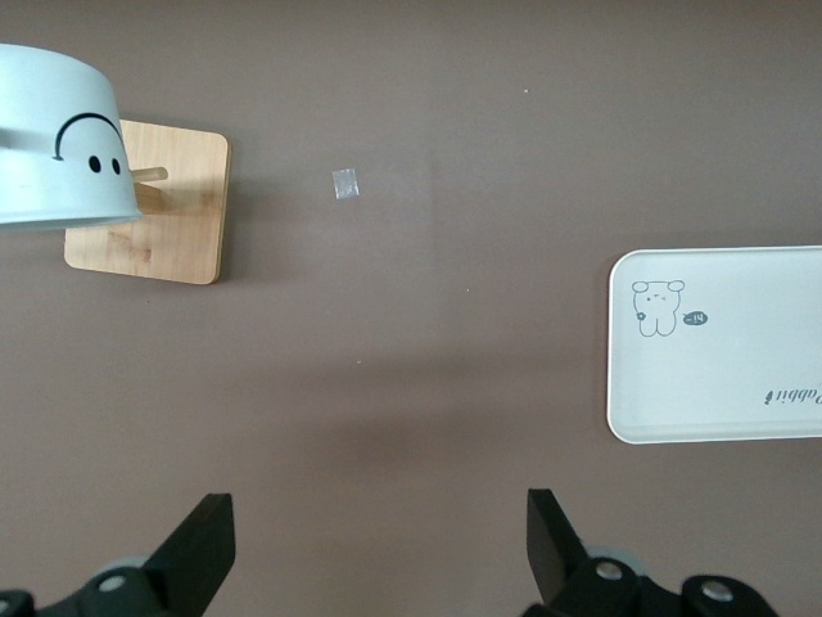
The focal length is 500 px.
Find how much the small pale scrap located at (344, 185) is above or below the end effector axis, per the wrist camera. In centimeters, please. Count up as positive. +16.7
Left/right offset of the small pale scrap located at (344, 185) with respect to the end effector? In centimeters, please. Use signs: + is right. -6.6
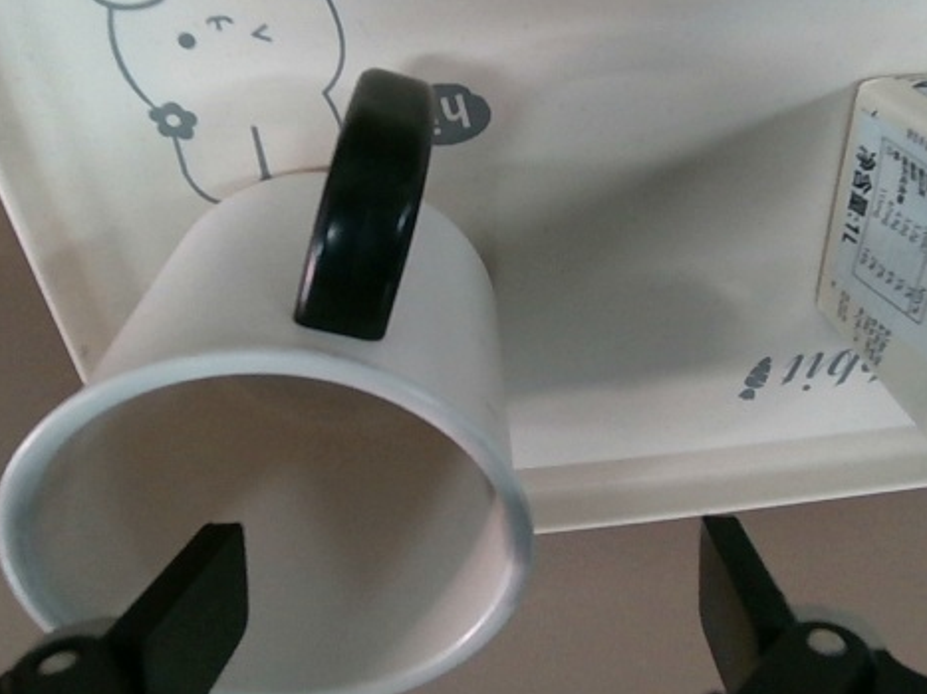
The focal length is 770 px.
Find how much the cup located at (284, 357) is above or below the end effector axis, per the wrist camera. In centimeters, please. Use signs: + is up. +4.8
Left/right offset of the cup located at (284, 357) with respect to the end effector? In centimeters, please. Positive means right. -2.8
